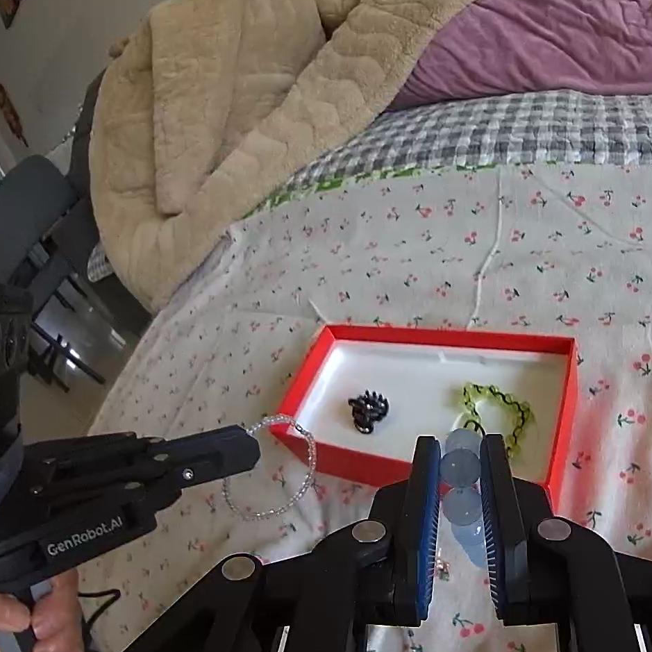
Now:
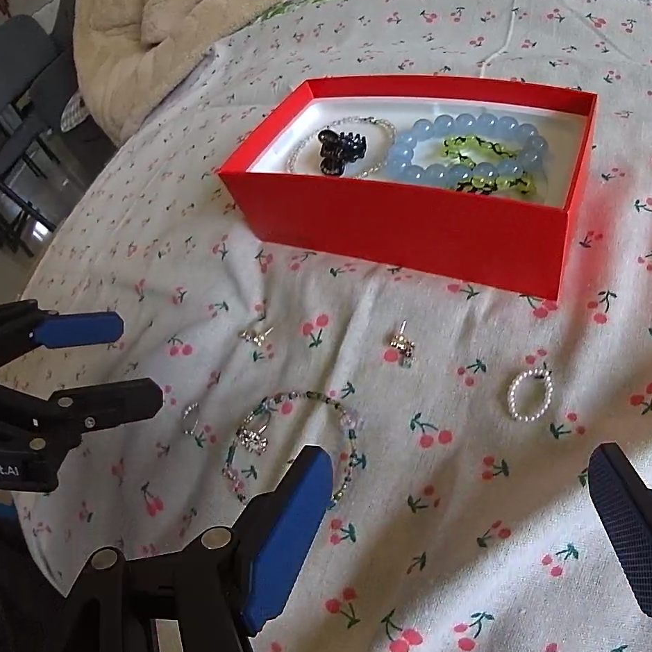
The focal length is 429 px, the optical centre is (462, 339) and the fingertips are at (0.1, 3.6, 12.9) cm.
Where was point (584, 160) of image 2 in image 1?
[567, 398]
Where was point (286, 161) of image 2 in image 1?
[322, 408]
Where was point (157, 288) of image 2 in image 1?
[228, 503]
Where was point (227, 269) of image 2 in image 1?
[288, 496]
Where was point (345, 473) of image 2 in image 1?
out of view
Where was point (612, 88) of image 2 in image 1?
[595, 288]
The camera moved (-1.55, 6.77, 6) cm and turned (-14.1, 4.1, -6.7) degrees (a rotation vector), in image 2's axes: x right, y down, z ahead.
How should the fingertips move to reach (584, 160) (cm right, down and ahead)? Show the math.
In image 1: (567, 398)
Lens distortion: too large to triangulate
Depth by eye ~ 15.9 cm
Right of the camera ~ 5.0 cm
Down from the camera ~ -7.3 cm
Offset = (right, down, depth) - fingertips = (5.0, -7.3, 15.9) - (0.1, 3.6, 12.9) = (4.9, -10.9, 3.0) cm
Between the fingers? no
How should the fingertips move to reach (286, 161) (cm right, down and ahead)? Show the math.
In image 1: (322, 408)
Lens distortion: too large to triangulate
Depth by eye ~ 21.2 cm
Right of the camera ~ -9.9 cm
Down from the camera ~ -10.0 cm
Offset = (right, down, depth) - fingertips = (-9.9, -10.0, 21.2) - (0.1, 3.6, 12.9) = (-10.0, -13.6, 8.3) cm
Between the fingers? no
